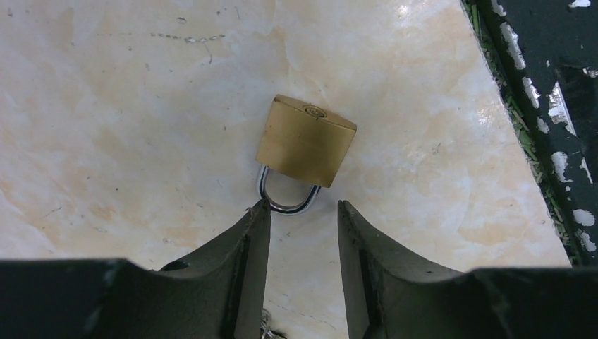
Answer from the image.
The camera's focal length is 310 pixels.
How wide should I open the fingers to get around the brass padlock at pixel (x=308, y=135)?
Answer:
3.5 centimeters
